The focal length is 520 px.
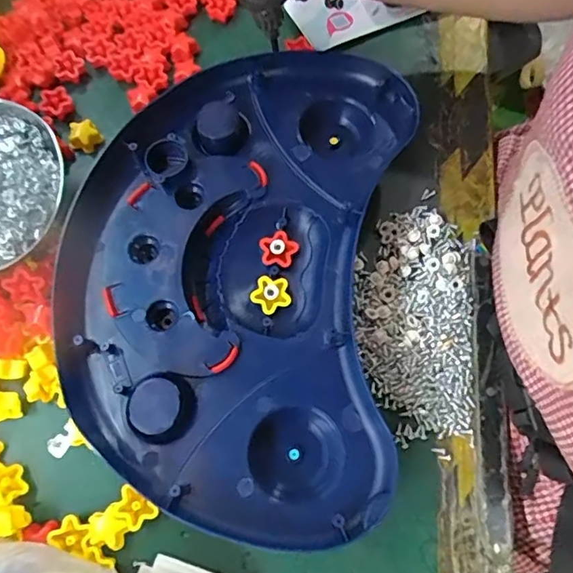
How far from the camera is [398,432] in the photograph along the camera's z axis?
349 millimetres

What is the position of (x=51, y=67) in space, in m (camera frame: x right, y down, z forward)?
(-0.190, -0.177, 0.415)

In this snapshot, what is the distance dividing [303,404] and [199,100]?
9.18 inches

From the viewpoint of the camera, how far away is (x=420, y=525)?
0.332 meters

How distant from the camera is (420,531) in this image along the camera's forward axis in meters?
0.331

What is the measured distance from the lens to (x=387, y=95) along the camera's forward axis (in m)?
0.394

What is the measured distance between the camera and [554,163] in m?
0.249

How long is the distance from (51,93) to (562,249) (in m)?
0.384

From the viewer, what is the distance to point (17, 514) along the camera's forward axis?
0.310m

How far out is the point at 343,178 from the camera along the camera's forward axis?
0.382m

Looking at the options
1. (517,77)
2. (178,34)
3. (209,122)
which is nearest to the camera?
(209,122)

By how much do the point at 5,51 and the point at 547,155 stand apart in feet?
1.324

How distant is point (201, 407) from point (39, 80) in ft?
0.962

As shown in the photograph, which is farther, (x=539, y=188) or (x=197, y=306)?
(x=197, y=306)

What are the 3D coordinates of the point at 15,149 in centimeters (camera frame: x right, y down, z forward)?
(-18.9, -9.6, 36.0)

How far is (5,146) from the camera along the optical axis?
0.357m

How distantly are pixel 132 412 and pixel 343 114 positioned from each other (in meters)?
0.263

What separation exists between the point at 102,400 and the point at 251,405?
96mm

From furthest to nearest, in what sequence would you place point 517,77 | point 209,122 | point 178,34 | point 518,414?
point 517,77 → point 178,34 → point 209,122 → point 518,414

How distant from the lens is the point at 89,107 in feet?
1.390

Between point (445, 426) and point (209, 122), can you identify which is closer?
point (445, 426)

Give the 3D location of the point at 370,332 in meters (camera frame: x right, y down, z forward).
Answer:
(0.059, 0.032, 0.365)

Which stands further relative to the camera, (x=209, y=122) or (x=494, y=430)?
(x=209, y=122)
